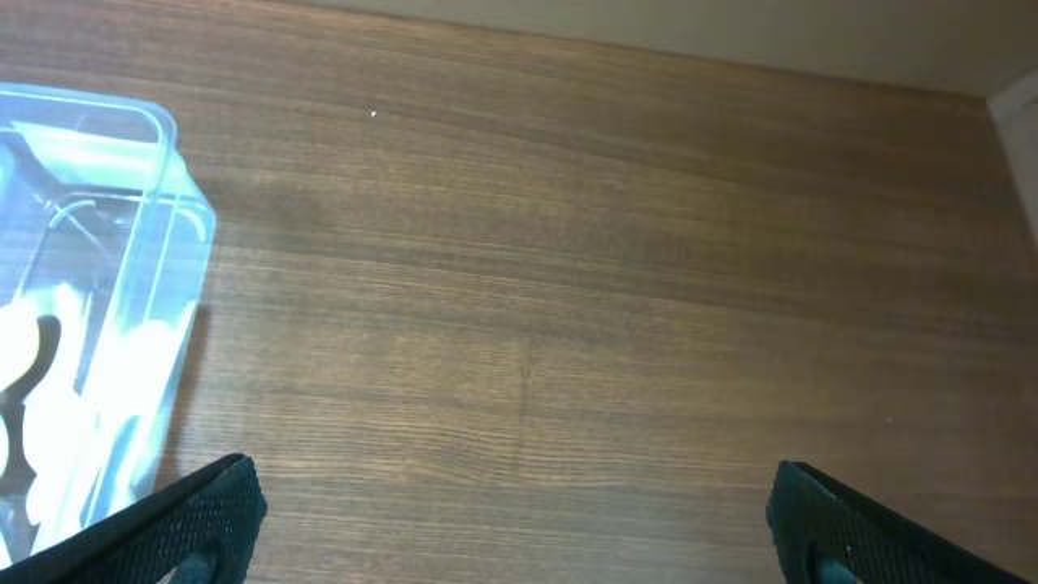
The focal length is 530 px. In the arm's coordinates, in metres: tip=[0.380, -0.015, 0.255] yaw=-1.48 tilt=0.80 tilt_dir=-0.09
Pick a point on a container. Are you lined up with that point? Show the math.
Container: at (106, 211)
Where the gripper would land if lowered straight down: (440, 486)
Gap right in the picture ~ -0.242 m
Gap up in the picture ~ 0.177 m
Picture right, in the arm's axes = (cos(yaw), sin(yaw)) = (cos(-1.48), sin(-1.48)) = (0.091, -0.996)
Picture up, in the arm's axes = (-sin(yaw), cos(yaw)) = (0.996, 0.091)
Move = gap right * picture right + gap up * picture up = -0.242 * (0.091, -0.996) + 0.177 * (0.996, 0.091) = (0.154, 0.257) m
New position = tip + move = (0.380, -0.015) + (0.154, 0.257) = (0.534, 0.242) m
Distance to move = sqrt(0.154**2 + 0.257**2) = 0.300 m
Lined up (within 0.02 m)? 0.300 >= 0.02, so no
